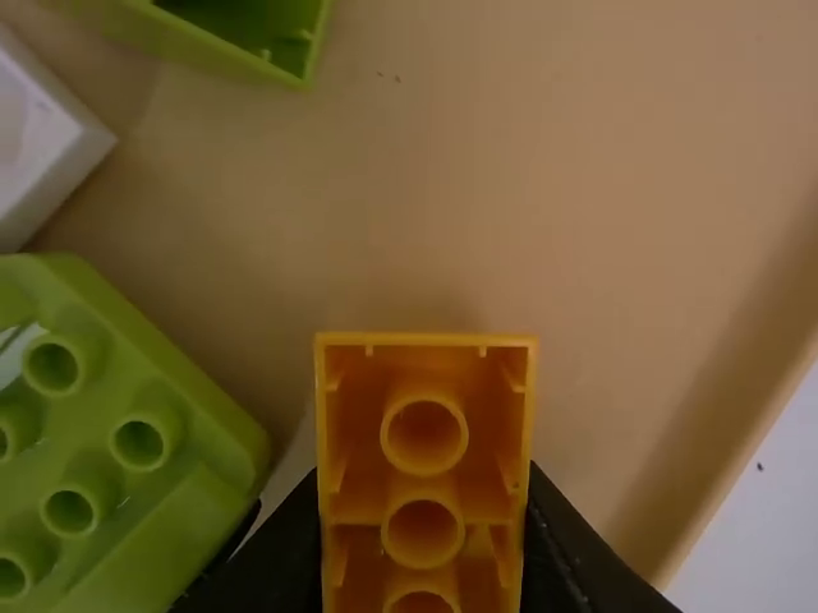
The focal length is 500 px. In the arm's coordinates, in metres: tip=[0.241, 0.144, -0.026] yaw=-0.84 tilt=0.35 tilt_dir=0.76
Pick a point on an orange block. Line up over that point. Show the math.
Orange block: pixel (427, 414)
Going straight down, the gripper lands at: (422, 492)
Gap right in the image: about 0.000 m
Gap up in the image: about 0.018 m
Image right, in the arm's axes = (cos(yaw), sin(yaw)) = (cos(-0.84), sin(-0.84)) = (0.667, -0.745)
Image up, in the arm's axes = (-sin(yaw), cos(yaw)) = (0.745, 0.667)
Move = gap right * image right + gap up * image up = 0.000 * (0.667, -0.745) + 0.018 * (0.745, 0.667) = (0.013, 0.012) m
Goal = tip + move = (0.241, 0.144) + (0.013, 0.012) = (0.254, 0.156) m
Length of the move = sqrt(0.013^2 + 0.012^2) = 0.018 m
Lined up before moving (within 0.02 m)? 0.018 < 0.02, so yes
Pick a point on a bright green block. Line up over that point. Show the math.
Bright green block: pixel (134, 466)
Going straight down, the gripper lands at: (422, 492)
Gap right in the image: about -0.040 m
Gap up in the image: about 0.016 m
Image right, in the arm's axes = (cos(yaw), sin(yaw)) = (cos(-0.84), sin(-0.84)) = (0.667, -0.745)
Image up, in the arm's axes = (-sin(yaw), cos(yaw)) = (0.745, 0.667)
Move = gap right * image right + gap up * image up = -0.040 * (0.667, -0.745) + 0.016 * (0.745, 0.667) = (-0.015, 0.040) m
Goal = tip + move = (0.241, 0.144) + (-0.015, 0.040) = (0.226, 0.184) m
Length of the move = sqrt((-0.015)^2 + 0.040^2) = 0.043 m
Lined up before moving (within 0.02 m)? 0.043 >= 0.02, so no
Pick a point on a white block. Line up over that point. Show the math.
White block: pixel (53, 139)
Going straight down, the gripper lands at: (422, 492)
Gap right in the image: about -0.057 m
Gap up in the image: about 0.063 m
Image right, in the arm's axes = (cos(yaw), sin(yaw)) = (cos(-0.84), sin(-0.84)) = (0.667, -0.745)
Image up, in the arm's axes = (-sin(yaw), cos(yaw)) = (0.745, 0.667)
Move = gap right * image right + gap up * image up = -0.057 * (0.667, -0.745) + 0.063 * (0.745, 0.667) = (0.009, 0.084) m
Goal = tip + move = (0.241, 0.144) + (0.009, 0.084) = (0.250, 0.228) m
Length of the move = sqrt(0.009^2 + 0.084^2) = 0.084 m
Lined up before moving (within 0.02 m)? 0.084 >= 0.02, so no
